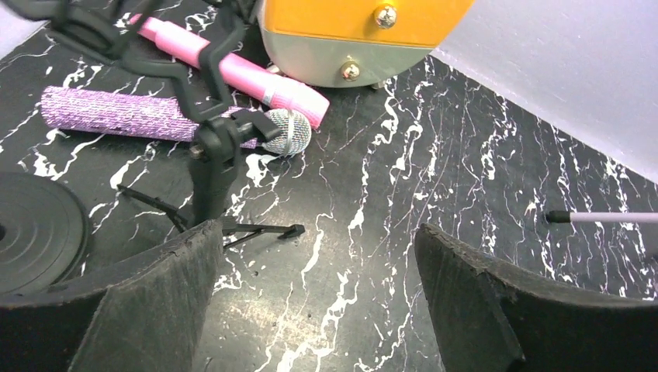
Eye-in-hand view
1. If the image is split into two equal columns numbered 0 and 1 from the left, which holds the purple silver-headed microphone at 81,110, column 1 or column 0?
column 0
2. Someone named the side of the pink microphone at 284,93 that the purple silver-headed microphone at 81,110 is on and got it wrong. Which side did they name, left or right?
right
